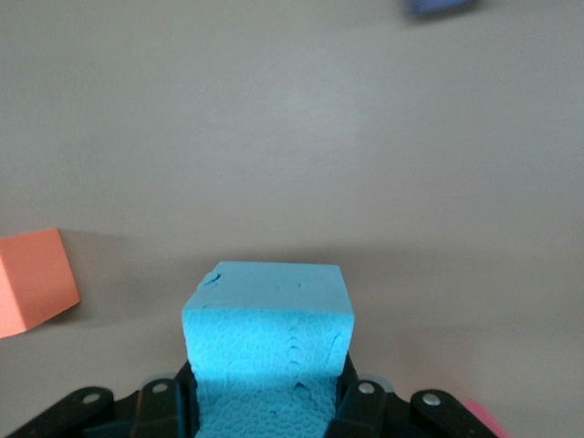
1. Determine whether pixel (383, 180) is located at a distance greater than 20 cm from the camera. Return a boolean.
True
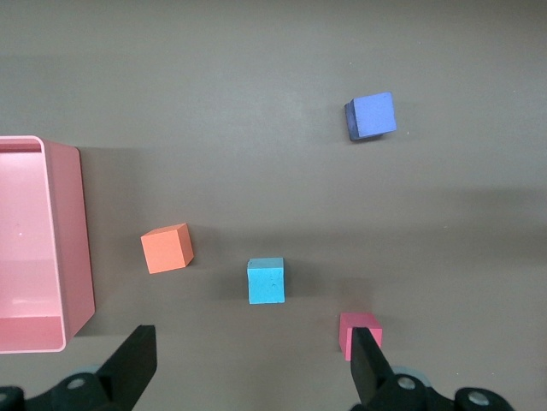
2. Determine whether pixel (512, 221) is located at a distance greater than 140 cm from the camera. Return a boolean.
False
